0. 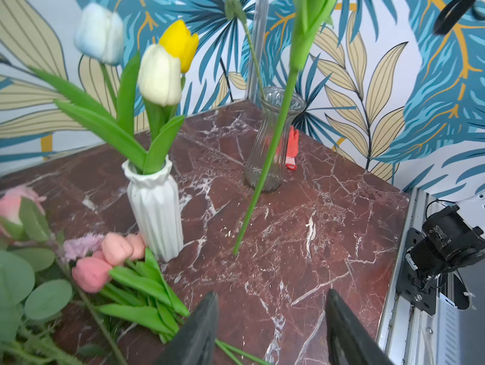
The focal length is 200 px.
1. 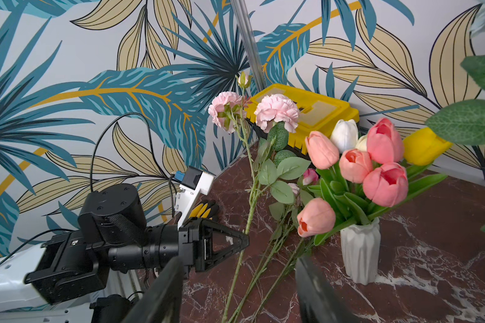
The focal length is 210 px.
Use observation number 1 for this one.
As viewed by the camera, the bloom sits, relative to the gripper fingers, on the right.
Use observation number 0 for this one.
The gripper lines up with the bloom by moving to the left.
